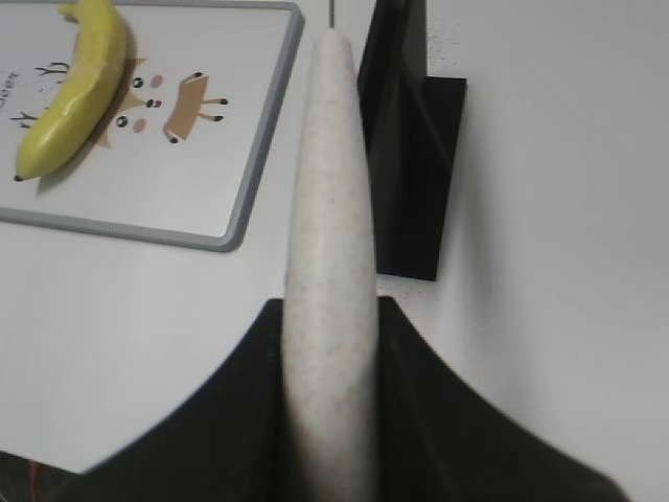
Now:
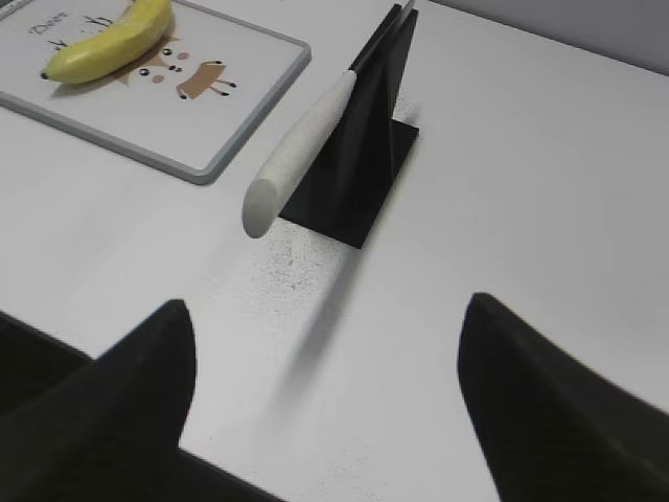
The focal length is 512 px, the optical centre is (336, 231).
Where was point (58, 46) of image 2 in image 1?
[22, 122]
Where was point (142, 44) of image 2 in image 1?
[106, 90]
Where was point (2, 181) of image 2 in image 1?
[27, 316]
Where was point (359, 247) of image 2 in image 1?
[432, 278]
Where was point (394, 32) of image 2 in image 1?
[400, 10]
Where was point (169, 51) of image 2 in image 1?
[140, 81]
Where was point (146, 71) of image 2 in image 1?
[124, 119]
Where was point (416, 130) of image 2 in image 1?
[463, 81]
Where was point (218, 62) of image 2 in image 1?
[198, 74]
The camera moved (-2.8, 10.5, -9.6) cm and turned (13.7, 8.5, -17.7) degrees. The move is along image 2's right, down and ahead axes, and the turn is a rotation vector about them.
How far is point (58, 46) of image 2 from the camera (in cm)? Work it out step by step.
In image 1: (22, 122)
Lens distortion: small
Corrected for the turn = (22, 122) rotated by (-13.7, -8.5, 17.7) degrees = (-41, 133)
Disparity in x = -41 - 58 = -99 px
Pixels from centre = -41 - 336 = -377 px
Depth = (focal length × move right - pixels from centre × move ahead) / disparity = (512 × (-2.8) - (-377) × (-9.6)) / (-99) = (-1433.6 - 3619.2) / (-99) = -5052.8 / (-99) = 51.0 cm
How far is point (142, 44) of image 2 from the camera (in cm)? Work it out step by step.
In image 1: (106, 90)
Lens distortion: small
Corrected for the turn = (106, 90) rotated by (-13.7, -8.5, 17.7) degrees = (62, 133)
Disparity in y = 133 - 44 = 89 px
Pixels from centre = 133 - 231 = -98 px
Depth = (focal length × move down - pixels from centre × move ahead) / disparity = (512 × 10.5 - (-98) × (-9.6)) / 89 = (5376 - 940.8) / 89 = 4435.2 / 89 = 49.8 cm
